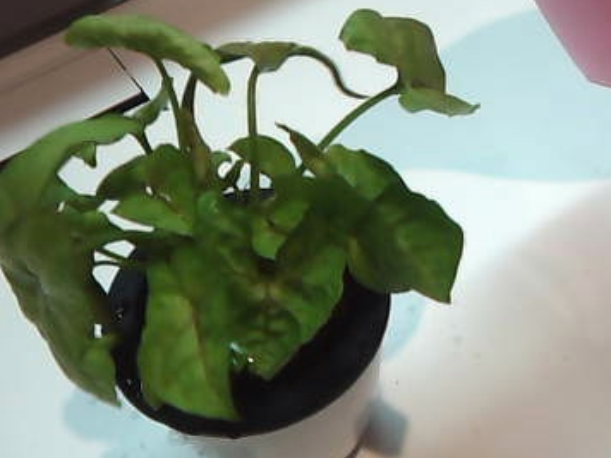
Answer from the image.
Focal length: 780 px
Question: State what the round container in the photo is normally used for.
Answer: It is a pot, normally used for growing a plant in.

Question: What depth does the camera see the spot at pixel (11, 364) at?
Answer: 50.9 cm

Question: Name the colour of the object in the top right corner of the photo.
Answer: The object in the top right corner is pink.

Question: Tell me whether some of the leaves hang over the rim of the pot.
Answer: Yes, some do.

